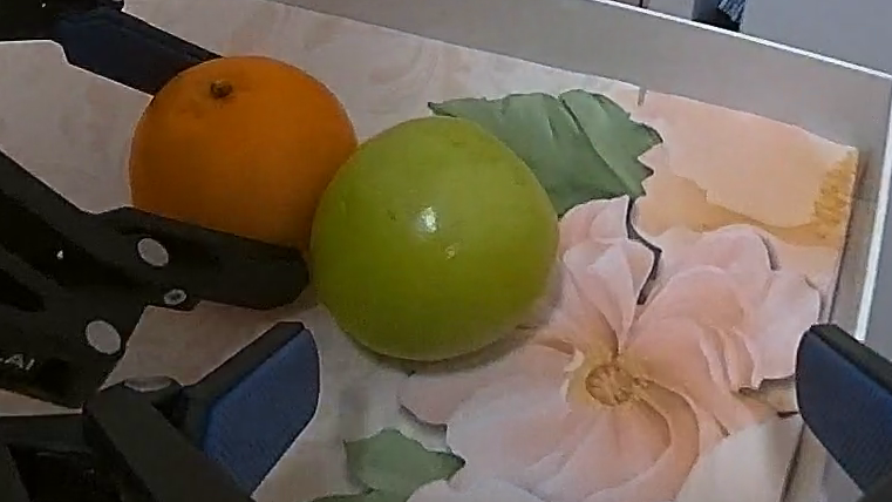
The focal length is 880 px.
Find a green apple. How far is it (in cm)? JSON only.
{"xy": [431, 230], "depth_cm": 17.9}
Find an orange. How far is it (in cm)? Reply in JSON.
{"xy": [236, 146], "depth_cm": 19.4}
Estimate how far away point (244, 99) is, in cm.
20.1
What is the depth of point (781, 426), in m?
0.189
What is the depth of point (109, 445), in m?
0.075
